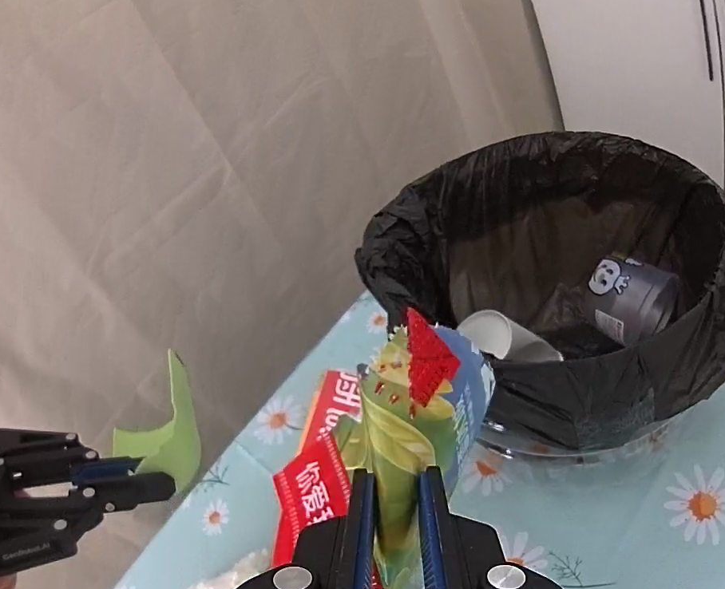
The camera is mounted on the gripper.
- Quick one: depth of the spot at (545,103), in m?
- Estimated at 1.283m.
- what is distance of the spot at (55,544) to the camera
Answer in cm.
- Roughly 18.0cm.
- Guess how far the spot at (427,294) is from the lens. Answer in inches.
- Close to 13.9in.
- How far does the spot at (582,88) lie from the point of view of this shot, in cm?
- Depth: 121.4cm.
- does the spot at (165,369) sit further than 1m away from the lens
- no
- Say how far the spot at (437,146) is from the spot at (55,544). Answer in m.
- Approximately 0.950m.
